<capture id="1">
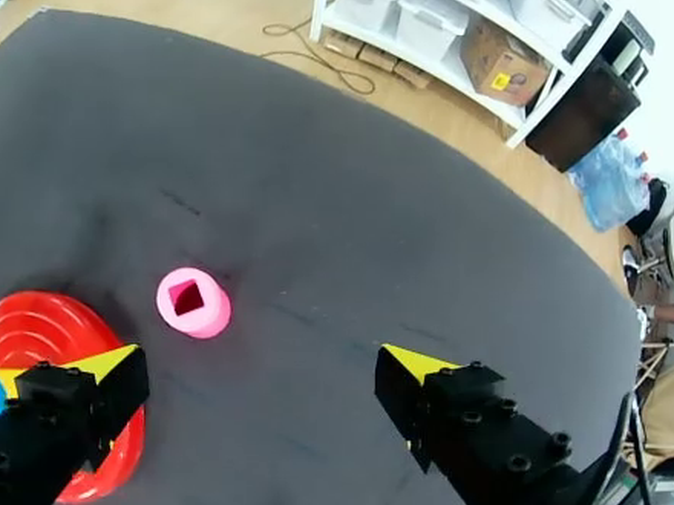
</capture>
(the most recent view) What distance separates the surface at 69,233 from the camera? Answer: around 19.7 centimeters
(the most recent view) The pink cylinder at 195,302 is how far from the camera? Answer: around 17.2 centimeters
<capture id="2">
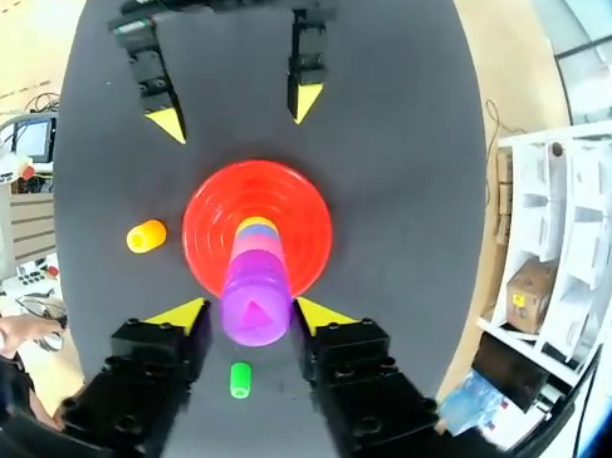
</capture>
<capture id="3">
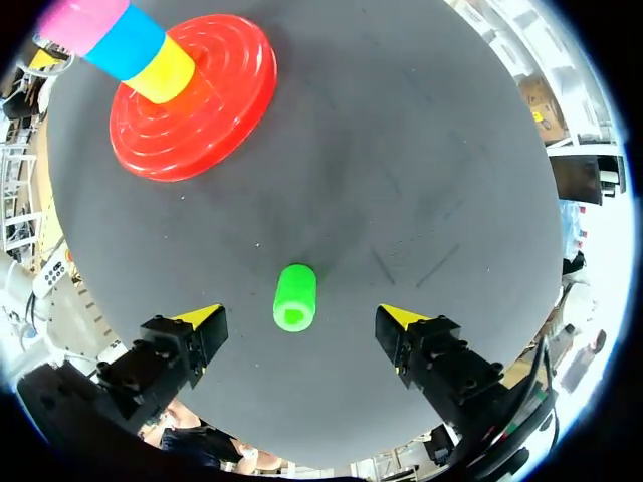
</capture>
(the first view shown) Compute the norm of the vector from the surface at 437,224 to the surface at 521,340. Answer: around 13.2 centimeters
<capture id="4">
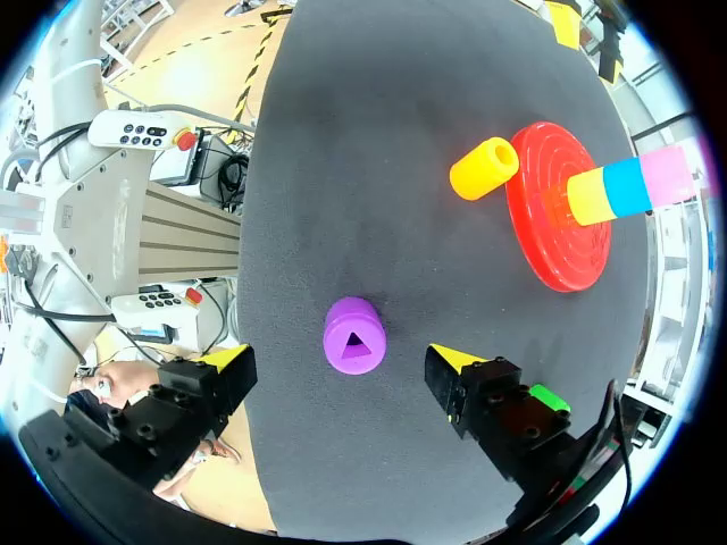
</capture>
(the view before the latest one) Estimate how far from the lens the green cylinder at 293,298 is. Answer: around 11.7 centimeters
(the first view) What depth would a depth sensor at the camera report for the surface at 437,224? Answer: around 26.4 centimeters
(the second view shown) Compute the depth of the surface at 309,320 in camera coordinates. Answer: around 9.7 centimeters
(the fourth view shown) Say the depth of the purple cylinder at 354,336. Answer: around 11.4 centimeters
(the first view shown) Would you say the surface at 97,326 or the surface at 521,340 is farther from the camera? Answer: the surface at 521,340
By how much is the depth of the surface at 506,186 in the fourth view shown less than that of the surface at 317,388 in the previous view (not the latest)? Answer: 2.6 centimeters
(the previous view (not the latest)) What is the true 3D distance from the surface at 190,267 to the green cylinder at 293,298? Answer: around 10.6 centimeters
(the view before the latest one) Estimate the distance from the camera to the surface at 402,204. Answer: around 15.2 centimeters
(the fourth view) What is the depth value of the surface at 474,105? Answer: around 16.1 centimeters
